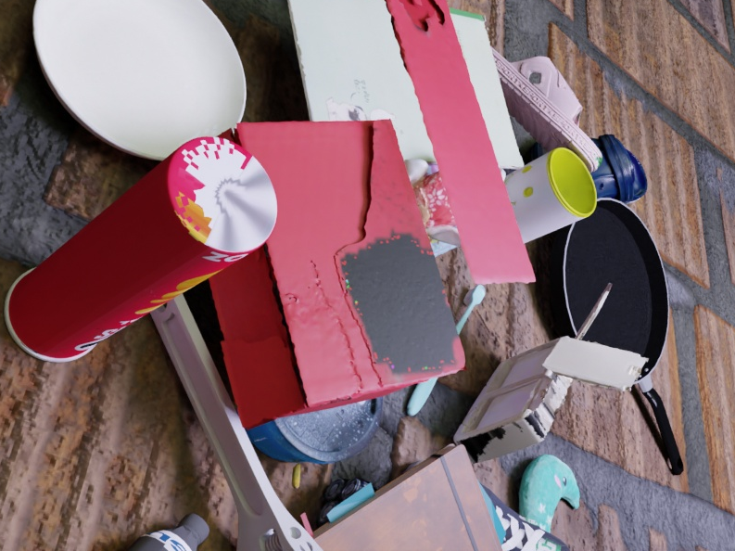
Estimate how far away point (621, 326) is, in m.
1.023
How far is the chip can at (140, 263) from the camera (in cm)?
51.7
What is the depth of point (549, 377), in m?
0.757
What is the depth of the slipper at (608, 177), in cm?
111.2
